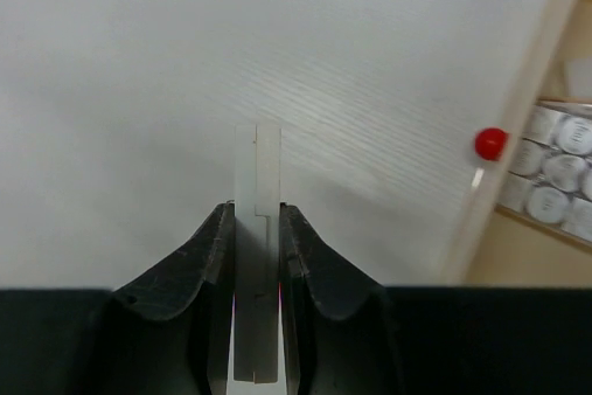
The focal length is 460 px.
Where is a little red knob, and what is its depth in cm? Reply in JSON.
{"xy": [487, 143], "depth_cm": 25.6}
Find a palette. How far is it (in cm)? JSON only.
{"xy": [576, 177], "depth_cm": 24.3}
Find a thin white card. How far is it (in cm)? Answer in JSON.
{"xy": [266, 152], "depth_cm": 13.7}
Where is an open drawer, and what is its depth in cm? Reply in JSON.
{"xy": [529, 99], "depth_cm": 22.4}
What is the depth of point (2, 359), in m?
0.031
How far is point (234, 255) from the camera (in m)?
0.125
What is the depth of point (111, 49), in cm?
38.3
